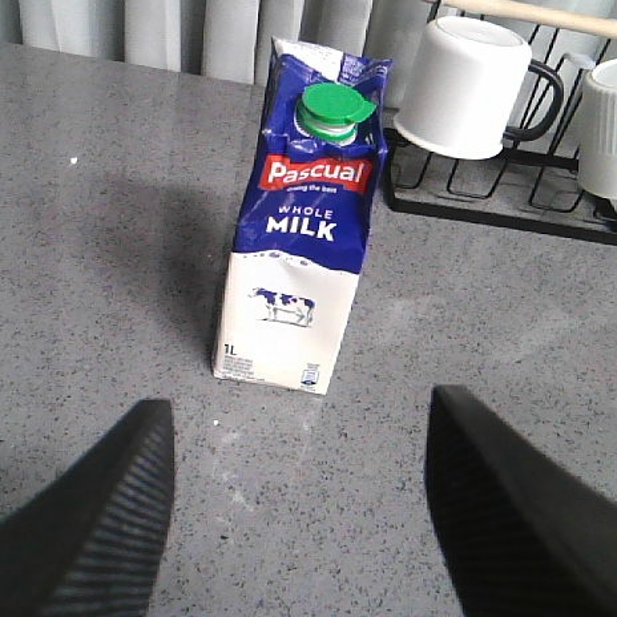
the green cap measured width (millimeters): 32
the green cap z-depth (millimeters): 309
